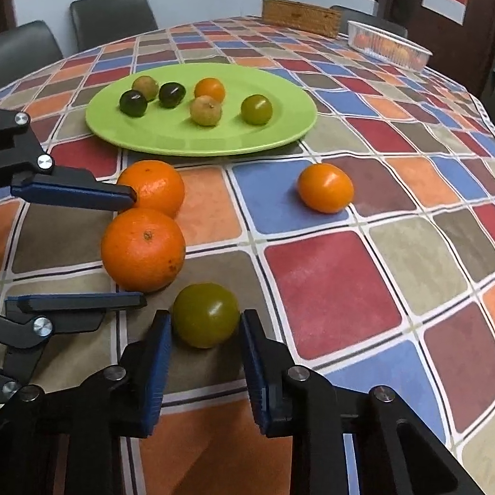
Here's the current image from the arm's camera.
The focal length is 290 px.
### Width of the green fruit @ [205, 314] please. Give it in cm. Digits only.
2.8

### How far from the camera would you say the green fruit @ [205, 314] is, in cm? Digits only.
11.1

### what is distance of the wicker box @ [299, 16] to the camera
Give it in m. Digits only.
0.689

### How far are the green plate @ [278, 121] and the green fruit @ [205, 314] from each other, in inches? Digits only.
7.6

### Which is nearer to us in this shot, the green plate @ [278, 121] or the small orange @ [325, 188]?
small orange

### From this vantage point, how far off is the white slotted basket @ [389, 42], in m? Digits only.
0.493

